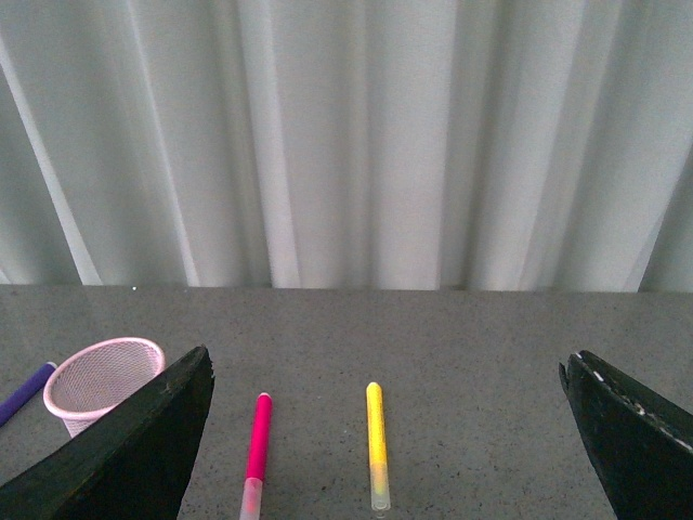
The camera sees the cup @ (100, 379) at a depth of 36 cm.
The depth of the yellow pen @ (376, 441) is 40 cm.
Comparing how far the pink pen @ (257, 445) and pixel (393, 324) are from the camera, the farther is pixel (393, 324).
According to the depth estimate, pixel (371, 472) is 37 cm from the camera.
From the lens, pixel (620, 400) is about 8 cm away.
